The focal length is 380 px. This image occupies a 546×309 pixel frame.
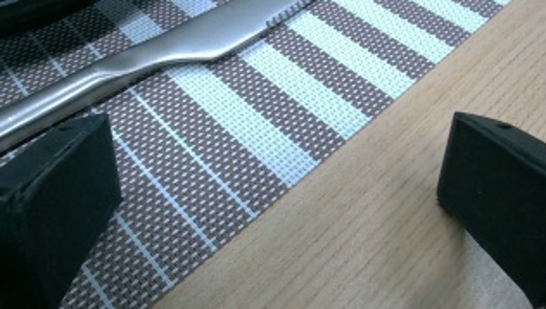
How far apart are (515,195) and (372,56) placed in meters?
0.071

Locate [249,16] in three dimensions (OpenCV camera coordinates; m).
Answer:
(-0.008, -0.048, 0.128)

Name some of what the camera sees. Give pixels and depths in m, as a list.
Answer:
- knife (194, 35): 0.121 m

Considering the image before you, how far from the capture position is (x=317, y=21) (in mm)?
135

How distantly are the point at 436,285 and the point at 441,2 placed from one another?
10.7 cm

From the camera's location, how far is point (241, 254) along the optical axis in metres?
0.090

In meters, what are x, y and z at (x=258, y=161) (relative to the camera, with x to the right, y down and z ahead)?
(-0.004, 0.002, 0.104)

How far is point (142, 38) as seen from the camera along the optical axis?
0.127 meters

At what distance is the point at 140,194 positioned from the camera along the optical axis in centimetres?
9.7

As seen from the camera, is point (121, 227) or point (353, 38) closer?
point (121, 227)

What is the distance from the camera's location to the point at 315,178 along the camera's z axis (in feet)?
0.334

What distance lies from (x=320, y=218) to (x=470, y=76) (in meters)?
0.073

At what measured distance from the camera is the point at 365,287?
0.287ft

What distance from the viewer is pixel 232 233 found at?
0.303 feet

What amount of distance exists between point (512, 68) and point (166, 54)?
0.114 m

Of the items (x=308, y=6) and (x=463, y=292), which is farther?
(x=308, y=6)

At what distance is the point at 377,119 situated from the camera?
0.371 feet
